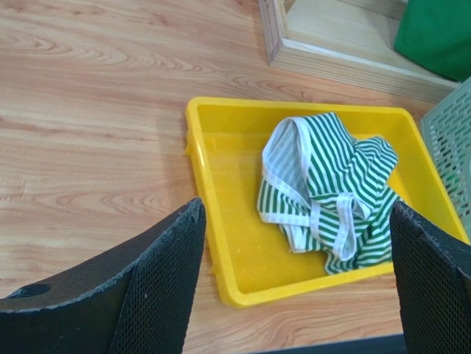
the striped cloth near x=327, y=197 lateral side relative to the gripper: Right
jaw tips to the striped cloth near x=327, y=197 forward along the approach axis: 21 centimeters
